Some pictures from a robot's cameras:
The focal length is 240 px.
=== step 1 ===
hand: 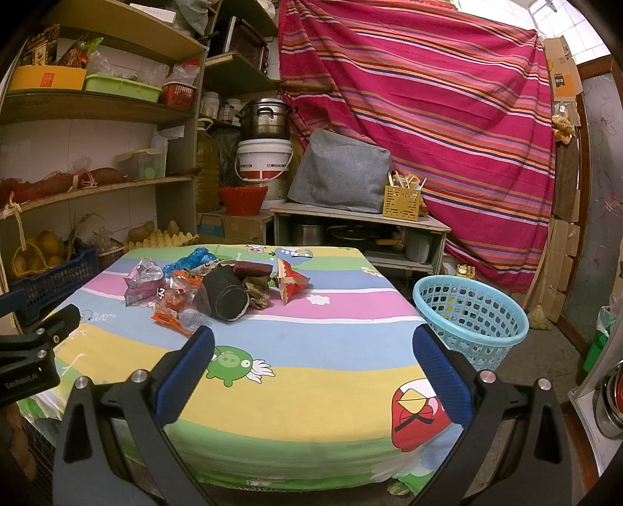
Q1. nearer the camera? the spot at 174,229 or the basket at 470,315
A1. The basket at 470,315.

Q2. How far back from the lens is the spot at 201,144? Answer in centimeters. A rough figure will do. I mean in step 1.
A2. Approx. 98 cm.

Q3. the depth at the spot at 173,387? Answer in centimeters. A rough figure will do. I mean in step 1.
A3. Approx. 6 cm.

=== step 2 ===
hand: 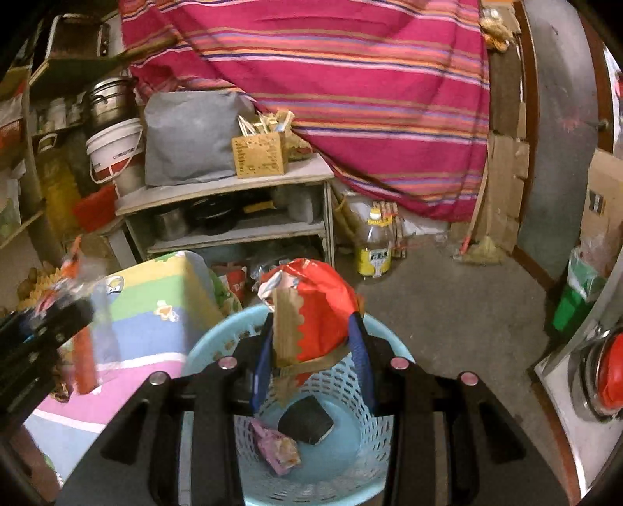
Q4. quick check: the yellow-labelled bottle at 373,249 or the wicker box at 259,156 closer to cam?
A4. The wicker box.

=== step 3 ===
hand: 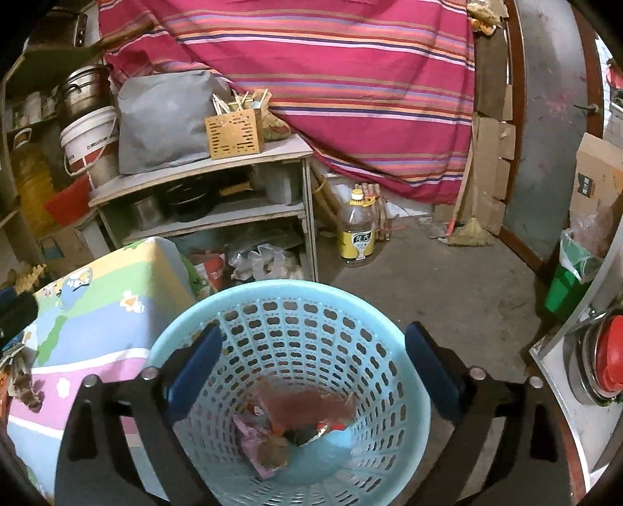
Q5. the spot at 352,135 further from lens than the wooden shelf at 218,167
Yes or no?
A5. Yes.

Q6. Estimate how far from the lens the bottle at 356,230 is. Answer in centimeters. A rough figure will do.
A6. Approx. 97 cm.

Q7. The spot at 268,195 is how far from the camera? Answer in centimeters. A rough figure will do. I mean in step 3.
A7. Approx. 78 cm.

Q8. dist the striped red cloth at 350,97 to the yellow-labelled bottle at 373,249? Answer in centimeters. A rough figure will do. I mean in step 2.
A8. Approx. 66 cm.

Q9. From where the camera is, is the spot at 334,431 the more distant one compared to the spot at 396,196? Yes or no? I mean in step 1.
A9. No.

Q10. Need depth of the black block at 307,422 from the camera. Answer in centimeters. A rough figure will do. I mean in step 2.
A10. Approx. 33 cm.

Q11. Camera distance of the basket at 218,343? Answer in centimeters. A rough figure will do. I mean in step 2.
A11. Approx. 26 cm.

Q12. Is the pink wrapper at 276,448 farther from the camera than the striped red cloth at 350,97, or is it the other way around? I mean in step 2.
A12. The striped red cloth.

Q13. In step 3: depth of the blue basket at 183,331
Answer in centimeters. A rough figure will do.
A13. Approx. 21 cm.

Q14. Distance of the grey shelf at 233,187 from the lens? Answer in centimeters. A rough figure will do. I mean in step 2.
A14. Approx. 66 cm.

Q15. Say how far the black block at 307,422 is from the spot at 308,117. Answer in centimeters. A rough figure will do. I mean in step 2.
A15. Approx. 100 cm.

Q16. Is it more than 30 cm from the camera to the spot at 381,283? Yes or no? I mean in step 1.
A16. Yes.

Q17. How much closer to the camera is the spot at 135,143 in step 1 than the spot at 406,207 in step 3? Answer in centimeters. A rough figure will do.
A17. 55 cm.

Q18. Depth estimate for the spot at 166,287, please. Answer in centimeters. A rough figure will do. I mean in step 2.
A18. Approx. 37 cm.

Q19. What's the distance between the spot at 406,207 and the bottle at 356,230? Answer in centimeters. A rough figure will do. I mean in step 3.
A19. Approx. 54 cm.

